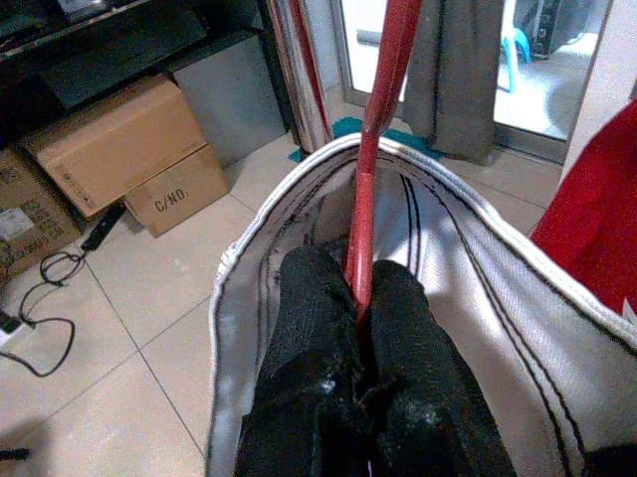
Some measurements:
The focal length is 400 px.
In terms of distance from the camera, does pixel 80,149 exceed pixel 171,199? no
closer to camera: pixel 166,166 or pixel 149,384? pixel 149,384
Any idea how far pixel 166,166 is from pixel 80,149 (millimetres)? 234 mm
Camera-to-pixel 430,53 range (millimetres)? 1050 mm
